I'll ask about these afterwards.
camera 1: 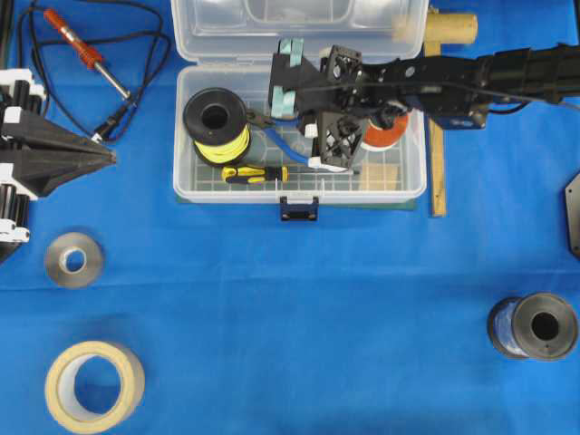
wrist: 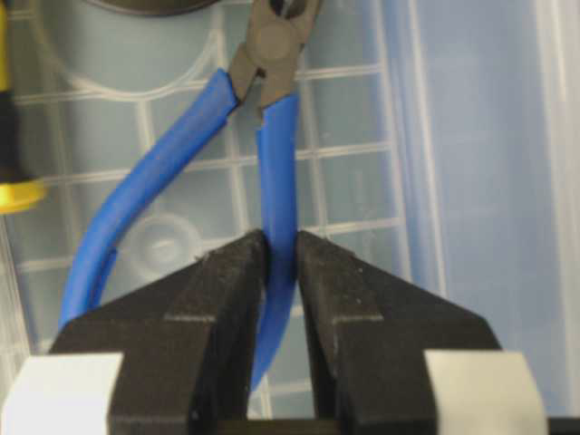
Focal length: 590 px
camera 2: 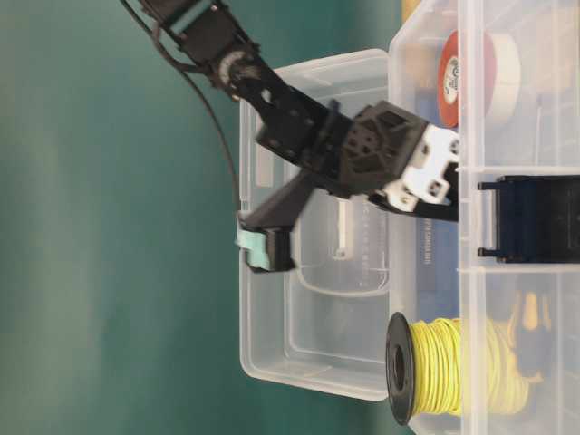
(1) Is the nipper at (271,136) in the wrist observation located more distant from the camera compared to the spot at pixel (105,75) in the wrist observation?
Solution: No.
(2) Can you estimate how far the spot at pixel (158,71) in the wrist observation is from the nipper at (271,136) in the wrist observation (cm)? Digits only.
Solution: 6.7
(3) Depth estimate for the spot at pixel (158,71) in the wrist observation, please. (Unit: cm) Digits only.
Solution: 18.7
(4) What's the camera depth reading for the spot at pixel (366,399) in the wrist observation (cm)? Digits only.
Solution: 7.8
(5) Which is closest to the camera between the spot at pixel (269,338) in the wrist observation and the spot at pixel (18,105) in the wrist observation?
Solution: spot at pixel (269,338) in the wrist observation
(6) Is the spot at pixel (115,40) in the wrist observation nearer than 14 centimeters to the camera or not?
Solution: No.
